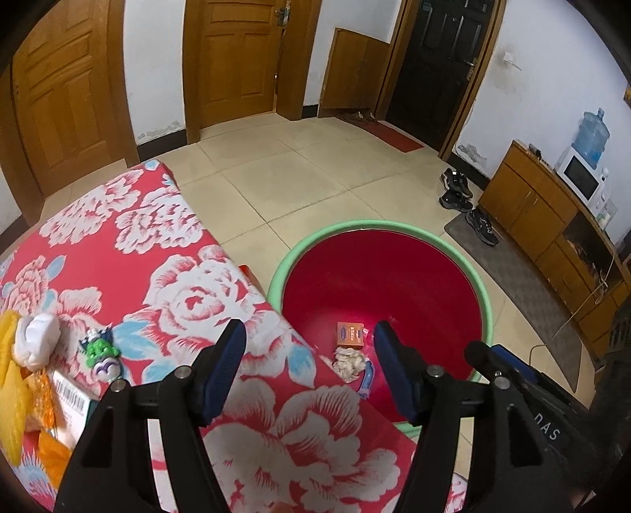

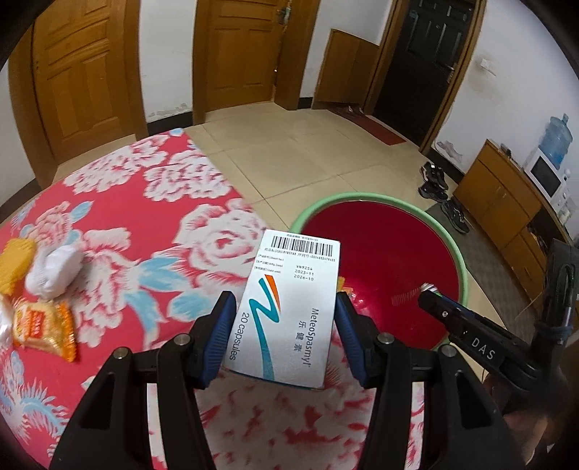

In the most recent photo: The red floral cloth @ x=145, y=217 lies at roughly 189 mm from the camera.
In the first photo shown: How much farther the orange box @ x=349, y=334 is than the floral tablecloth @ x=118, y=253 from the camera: 230 mm.
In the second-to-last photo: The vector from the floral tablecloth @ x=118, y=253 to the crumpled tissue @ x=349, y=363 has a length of 373 mm.
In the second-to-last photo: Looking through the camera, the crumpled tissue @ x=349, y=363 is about 386 mm away.
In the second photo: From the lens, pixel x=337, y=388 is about 124 mm away.
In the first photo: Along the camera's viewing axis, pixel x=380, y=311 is 420 mm out.
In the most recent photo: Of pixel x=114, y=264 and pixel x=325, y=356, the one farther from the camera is pixel x=114, y=264.
